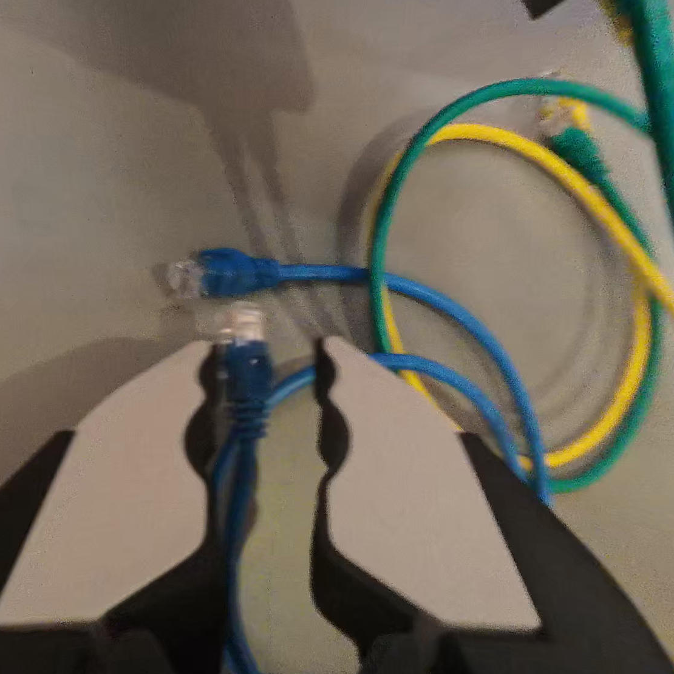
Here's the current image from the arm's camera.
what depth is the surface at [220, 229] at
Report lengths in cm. 18.3cm
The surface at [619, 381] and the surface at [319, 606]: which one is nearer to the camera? the surface at [319, 606]
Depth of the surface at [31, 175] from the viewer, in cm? 15.4cm
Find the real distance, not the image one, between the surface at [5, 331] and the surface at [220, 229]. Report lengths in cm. 8.2cm
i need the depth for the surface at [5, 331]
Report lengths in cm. 14.0cm
